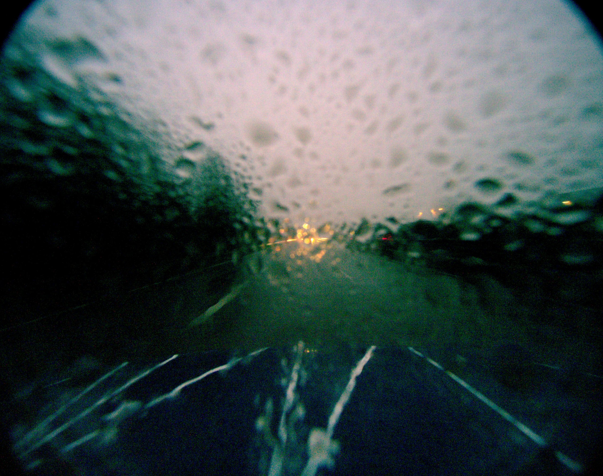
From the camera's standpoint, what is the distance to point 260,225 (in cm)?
5133

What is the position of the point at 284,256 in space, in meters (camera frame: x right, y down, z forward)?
(-1.62, 1.46, 18.75)

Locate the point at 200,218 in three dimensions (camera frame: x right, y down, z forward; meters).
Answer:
(-12.32, -2.67, 25.48)

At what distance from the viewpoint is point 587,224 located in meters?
17.1

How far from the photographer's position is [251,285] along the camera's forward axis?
25.4 feet

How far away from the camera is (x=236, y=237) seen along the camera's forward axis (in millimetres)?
34244

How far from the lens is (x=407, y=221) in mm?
45739

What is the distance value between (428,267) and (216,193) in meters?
21.1

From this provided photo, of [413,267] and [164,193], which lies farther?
[164,193]

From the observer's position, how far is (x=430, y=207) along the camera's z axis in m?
35.0

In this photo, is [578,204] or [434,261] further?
[578,204]

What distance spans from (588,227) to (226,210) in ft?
102

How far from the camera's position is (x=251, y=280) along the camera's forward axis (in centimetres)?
880

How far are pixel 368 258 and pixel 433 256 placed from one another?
5.19 metres

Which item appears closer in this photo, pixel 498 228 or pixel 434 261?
pixel 434 261

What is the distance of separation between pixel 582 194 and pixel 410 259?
7661 centimetres

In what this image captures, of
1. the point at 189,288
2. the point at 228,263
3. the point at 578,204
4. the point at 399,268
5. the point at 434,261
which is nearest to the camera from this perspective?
the point at 189,288

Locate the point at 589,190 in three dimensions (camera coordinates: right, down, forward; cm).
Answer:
(7023, -1214, 5193)

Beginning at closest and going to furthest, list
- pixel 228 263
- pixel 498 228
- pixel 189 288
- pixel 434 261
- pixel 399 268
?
pixel 189 288 → pixel 399 268 → pixel 434 261 → pixel 228 263 → pixel 498 228

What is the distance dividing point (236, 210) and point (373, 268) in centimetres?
2864

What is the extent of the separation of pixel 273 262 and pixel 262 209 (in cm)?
2074

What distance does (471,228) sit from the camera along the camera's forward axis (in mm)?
25958

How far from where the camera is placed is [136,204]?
14.0 meters
